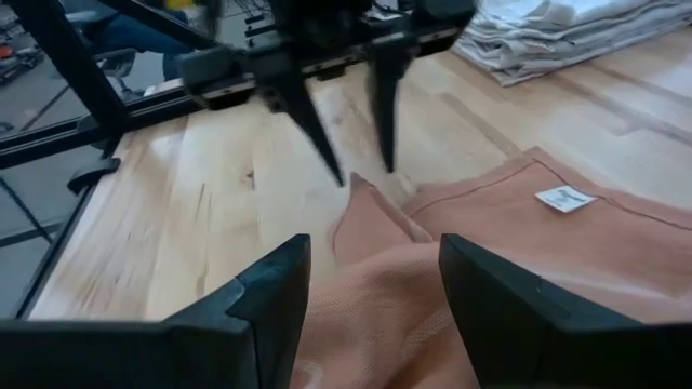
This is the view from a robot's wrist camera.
How should the gripper move laterally to back off from the white label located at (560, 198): to the right or to the left?
Left
Gripper needs to line up with the cloth located at (611, 249). Right or left?
Right
Moving 4 cm along the pointing direction, do the gripper's fingertips overshoot the cloth located at (611, 249)? True or false?
False
